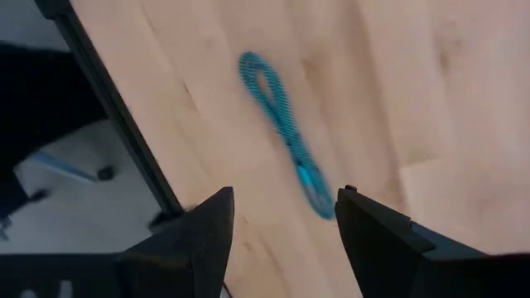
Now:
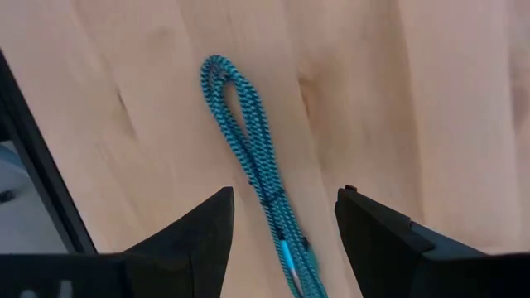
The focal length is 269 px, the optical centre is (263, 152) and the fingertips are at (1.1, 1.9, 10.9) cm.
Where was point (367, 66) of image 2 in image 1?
[345, 50]
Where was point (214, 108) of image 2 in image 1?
[251, 86]
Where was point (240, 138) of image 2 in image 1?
[268, 103]
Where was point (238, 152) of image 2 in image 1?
[269, 112]
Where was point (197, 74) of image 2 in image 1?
[235, 65]
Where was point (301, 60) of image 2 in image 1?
[303, 48]
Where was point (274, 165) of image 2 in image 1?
[292, 119]
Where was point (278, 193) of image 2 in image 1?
[296, 137]
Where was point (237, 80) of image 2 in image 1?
[263, 66]
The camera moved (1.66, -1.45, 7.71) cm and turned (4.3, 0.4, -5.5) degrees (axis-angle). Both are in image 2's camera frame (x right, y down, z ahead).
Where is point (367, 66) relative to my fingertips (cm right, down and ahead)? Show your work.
Match in image 1: (345, 50)
Lens distortion: small, but the parallax is too slight for a reliable depth
Estimated depth: about 13.1 cm
Right of the camera = (x - centre x) * depth / focal length = (367 - 263) * 13.1 / 269 = 5.1 cm
Down from the camera = (y - centre y) * depth / focal length = (66 - 152) * 13.1 / 269 = -4.2 cm
From the fingertips = (right, down, depth) - fingertips = (5.1, -4.2, 13.1) - (1.1, 1.9, 10.9) = (4.0, -6.1, 2.2) cm
If I closed now, would that point be between the fingertips? no
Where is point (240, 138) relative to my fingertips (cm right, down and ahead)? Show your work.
Match in image 1: (268, 103)
Lens distortion: small
With the camera's turn undone = (268, 103) rotated by (-4.3, -0.4, 5.5) degrees = (270, 124)
Shift in x = 270 - 240 = 30 px
Pixels from centre = 270 - 263 = 7 px
Depth = (focal length * move right - pixels from centre * move ahead) / shift = (269 * 1.66 - 7 * 7.71) / 30 = (446.54 - 53.97) / 30 = 392.57 / 30 = 13.1 cm
Right of the camera = (x - centre x) * depth / focal length = (240 - 263) * 13.1 / 269 = -1.1 cm
Down from the camera = (y - centre y) * depth / focal length = (138 - 152) * 13.1 / 269 = -0.7 cm
From the fingertips = (right, down, depth) - fingertips = (-1.1, -0.7, 13.1) - (1.1, 1.9, 10.9) = (-2.2, -2.6, 2.2) cm
If I closed now, would that point be between the fingertips? no
